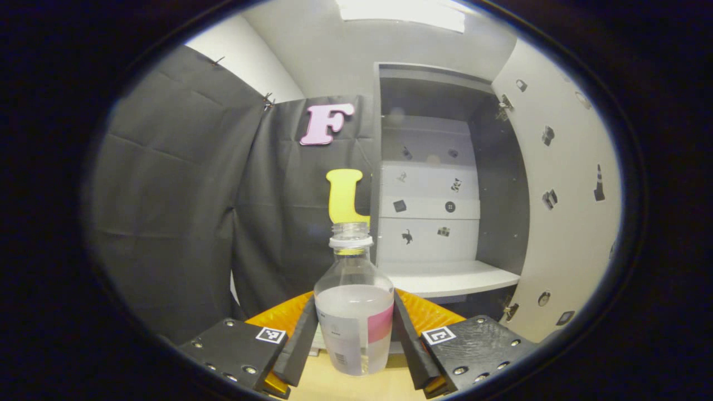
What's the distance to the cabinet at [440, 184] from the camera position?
The camera is 0.589 meters from the cabinet at [440, 184].

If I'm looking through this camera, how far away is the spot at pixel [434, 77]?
It's 0.348 meters away.

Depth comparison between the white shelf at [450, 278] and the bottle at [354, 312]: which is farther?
Probably the white shelf.

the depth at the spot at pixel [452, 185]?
About 0.580 meters from the camera.

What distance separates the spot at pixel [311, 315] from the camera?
Close to 0.099 meters.

